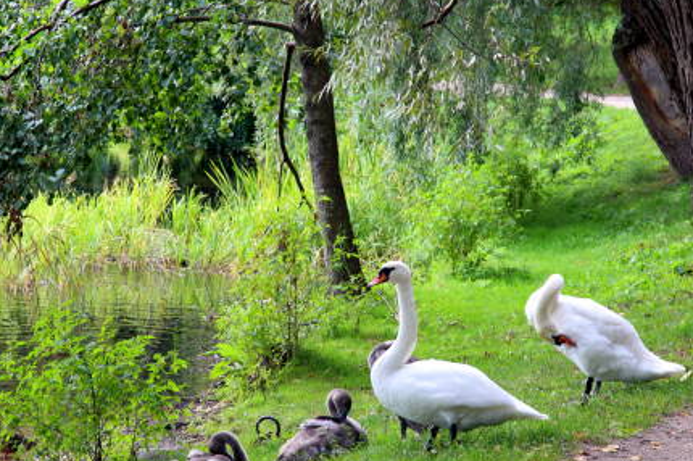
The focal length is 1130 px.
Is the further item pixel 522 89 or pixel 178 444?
pixel 522 89

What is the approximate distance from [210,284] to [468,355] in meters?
14.5

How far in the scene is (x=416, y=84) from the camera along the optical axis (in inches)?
676

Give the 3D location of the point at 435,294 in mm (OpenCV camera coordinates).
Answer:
(1635, 1166, 20691)

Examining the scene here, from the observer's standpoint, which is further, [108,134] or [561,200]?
[561,200]

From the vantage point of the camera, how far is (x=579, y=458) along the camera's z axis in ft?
28.7

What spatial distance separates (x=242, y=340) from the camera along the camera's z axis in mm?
15375

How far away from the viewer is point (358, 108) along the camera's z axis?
2129cm

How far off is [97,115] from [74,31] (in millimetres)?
919

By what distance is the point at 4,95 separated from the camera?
11.7m

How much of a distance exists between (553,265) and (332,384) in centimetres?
907

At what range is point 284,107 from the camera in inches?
711

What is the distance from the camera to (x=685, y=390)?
421 inches

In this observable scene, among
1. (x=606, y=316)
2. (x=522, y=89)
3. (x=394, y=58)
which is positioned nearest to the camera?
(x=606, y=316)

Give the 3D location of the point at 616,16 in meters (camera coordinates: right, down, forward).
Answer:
(7.36, -5.82, 31.25)

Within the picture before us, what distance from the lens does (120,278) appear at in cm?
2926

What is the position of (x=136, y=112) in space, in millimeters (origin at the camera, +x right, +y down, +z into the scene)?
(-2555, -1439, 13692)

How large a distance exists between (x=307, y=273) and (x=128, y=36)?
4.75 meters

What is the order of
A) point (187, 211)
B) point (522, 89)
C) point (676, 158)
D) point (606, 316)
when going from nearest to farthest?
point (606, 316), point (522, 89), point (676, 158), point (187, 211)

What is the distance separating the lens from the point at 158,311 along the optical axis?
24448 millimetres

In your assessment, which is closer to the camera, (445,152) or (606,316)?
(606,316)

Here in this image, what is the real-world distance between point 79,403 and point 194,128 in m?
6.20

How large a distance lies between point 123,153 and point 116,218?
778cm
